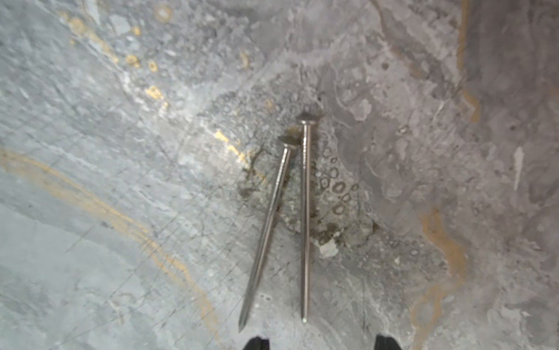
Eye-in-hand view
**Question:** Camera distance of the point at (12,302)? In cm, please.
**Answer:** roughly 12.8 cm

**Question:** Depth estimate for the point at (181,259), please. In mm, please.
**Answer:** roughly 113 mm

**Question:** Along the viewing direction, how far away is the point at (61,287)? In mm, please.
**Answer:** roughly 123 mm

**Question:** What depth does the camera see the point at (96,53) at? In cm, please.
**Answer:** roughly 9.2 cm

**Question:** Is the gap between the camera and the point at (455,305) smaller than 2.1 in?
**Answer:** no

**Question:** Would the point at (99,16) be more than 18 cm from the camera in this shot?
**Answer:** no

